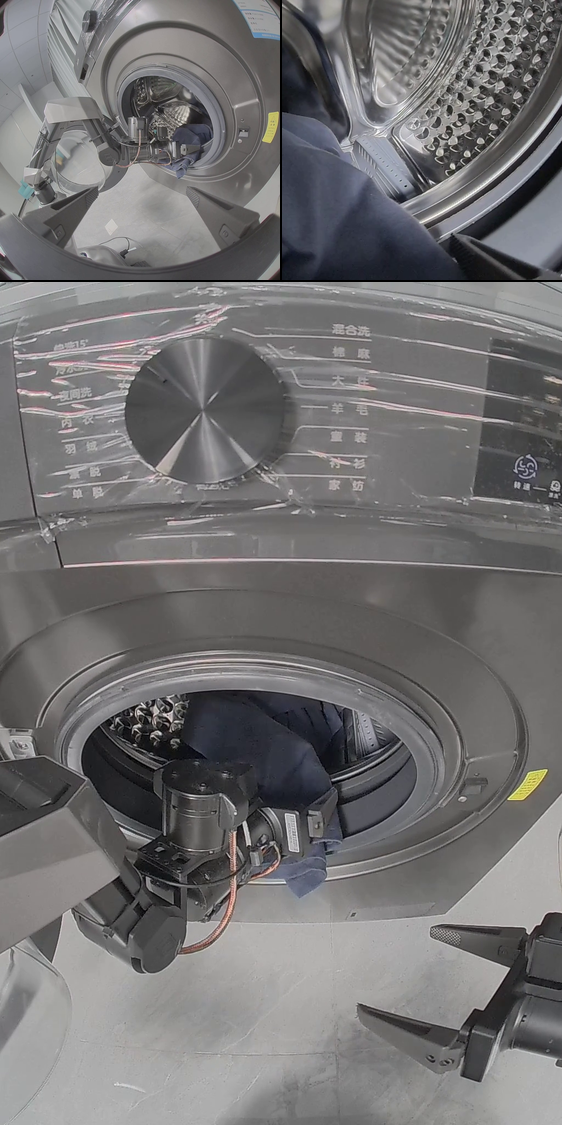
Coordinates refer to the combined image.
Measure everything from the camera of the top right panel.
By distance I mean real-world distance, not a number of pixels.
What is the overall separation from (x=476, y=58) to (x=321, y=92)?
0.831 ft

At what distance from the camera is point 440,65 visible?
0.34 m

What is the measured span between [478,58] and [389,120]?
0.19 m

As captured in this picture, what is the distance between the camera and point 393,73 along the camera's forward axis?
313 millimetres

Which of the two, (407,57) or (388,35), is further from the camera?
(407,57)

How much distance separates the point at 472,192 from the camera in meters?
0.14

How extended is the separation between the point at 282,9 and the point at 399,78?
21.8 cm

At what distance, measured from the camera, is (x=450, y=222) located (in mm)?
126

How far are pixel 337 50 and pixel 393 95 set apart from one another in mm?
138

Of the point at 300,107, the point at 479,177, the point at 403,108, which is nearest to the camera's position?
the point at 479,177

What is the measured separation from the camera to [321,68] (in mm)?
217

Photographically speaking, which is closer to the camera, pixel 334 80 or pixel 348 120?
pixel 334 80

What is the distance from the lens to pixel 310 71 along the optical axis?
21.3cm

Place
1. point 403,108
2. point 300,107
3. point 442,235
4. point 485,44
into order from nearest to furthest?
1. point 442,235
2. point 300,107
3. point 485,44
4. point 403,108

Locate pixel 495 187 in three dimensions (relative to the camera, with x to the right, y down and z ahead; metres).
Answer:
(0.055, 0.034, 0.137)

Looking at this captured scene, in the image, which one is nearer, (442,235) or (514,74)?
(442,235)

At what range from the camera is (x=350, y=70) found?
0.802 feet

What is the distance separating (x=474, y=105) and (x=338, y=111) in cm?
21.3

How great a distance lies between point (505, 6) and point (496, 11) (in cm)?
1.9

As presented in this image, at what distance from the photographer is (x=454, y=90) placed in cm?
31.9

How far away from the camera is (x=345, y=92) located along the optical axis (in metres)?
0.26

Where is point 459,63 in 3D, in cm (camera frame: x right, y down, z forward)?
(7.0, -13.2, 32.3)

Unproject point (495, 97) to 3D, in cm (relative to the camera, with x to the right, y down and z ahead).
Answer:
(11.1, -6.1, 27.5)
